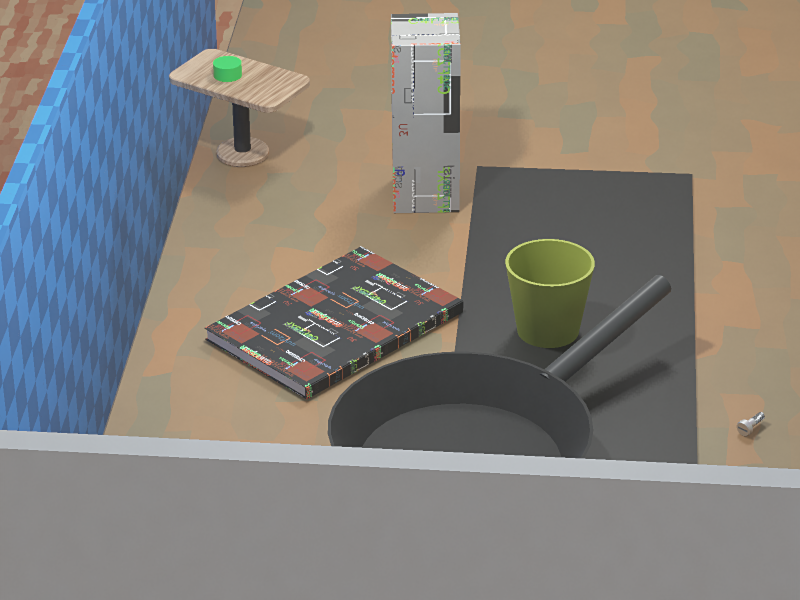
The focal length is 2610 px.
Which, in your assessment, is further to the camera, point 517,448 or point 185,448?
point 517,448

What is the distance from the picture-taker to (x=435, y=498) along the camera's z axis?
1667mm

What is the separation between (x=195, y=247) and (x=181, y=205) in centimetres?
8.8

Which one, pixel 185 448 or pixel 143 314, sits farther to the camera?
pixel 143 314

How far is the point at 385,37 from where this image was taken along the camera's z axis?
3.102m

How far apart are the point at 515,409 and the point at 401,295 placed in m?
0.216

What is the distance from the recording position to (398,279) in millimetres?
2619

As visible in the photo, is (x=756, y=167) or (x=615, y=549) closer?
(x=615, y=549)

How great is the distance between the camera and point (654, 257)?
267.7 centimetres

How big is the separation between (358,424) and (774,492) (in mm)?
811

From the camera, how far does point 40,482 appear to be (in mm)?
1690

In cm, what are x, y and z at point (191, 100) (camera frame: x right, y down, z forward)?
(-26.5, -25.4, 331.6)

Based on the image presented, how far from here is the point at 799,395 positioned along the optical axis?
247.2 centimetres

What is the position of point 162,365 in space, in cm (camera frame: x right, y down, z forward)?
(-23.0, 6.3, 252.3)

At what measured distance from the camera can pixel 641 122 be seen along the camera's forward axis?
9.589 ft

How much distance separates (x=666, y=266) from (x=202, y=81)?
544 millimetres

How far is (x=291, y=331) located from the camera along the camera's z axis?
2.541m

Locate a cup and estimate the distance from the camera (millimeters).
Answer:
[549, 290], 2488 millimeters

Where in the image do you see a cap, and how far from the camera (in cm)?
[227,68], 279.7 cm
